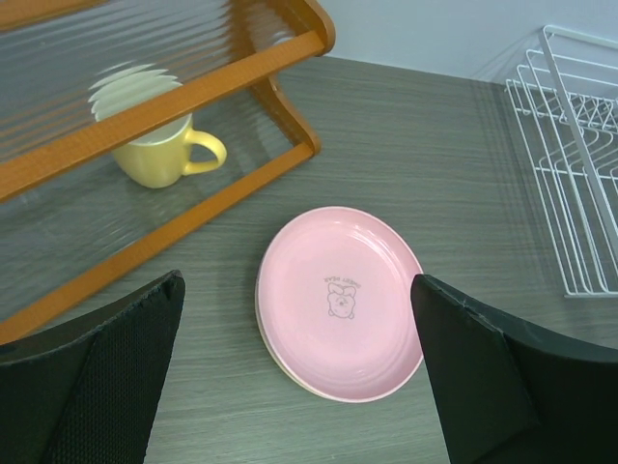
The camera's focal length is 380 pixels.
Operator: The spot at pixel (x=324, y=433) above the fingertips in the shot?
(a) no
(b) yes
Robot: a
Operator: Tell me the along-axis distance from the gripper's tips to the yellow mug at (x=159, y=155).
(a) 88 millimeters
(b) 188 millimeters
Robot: b
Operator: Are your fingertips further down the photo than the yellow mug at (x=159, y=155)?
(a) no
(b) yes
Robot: b
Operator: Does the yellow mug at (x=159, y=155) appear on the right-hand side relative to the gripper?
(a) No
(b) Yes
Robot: a
